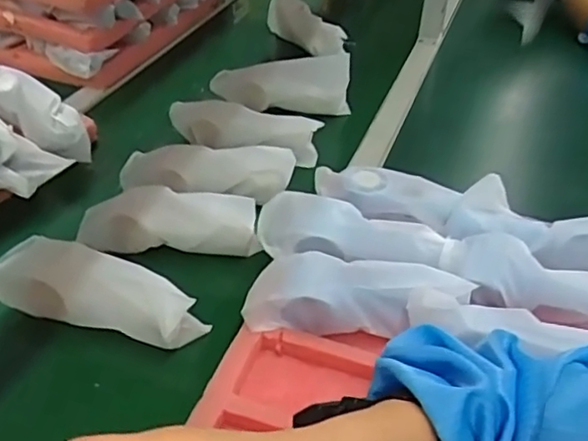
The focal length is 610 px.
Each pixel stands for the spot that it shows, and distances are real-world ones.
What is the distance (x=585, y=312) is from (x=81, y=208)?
1.983 feet

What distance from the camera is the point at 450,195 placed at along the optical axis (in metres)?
0.666

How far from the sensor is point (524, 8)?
55.52 inches

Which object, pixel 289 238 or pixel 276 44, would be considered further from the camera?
pixel 276 44

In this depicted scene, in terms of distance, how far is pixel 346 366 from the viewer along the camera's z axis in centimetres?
53.1

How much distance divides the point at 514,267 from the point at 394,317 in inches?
4.74

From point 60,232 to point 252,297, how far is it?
36.5 cm

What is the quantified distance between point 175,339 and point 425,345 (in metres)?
0.242

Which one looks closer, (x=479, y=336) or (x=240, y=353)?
(x=479, y=336)

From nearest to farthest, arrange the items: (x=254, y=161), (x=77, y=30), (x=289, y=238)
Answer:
(x=289, y=238)
(x=254, y=161)
(x=77, y=30)

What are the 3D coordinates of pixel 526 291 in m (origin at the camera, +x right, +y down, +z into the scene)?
(0.211, 0.064, 0.553)

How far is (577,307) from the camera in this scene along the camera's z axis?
1.792 ft

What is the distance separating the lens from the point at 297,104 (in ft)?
2.998

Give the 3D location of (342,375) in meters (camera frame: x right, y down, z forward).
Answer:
(0.042, 0.136, 0.537)

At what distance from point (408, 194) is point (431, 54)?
58.4 cm

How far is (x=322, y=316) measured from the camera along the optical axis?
0.543 m

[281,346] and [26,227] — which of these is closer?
[281,346]

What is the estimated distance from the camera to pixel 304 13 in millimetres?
1069

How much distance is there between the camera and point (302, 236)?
0.589 meters

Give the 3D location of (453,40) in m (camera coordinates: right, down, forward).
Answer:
(0.313, -0.352, 1.195)

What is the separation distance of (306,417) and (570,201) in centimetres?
104.7

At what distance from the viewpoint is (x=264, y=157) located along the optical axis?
0.713 meters

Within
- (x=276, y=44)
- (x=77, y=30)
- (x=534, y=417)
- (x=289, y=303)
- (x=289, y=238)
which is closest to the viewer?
(x=534, y=417)
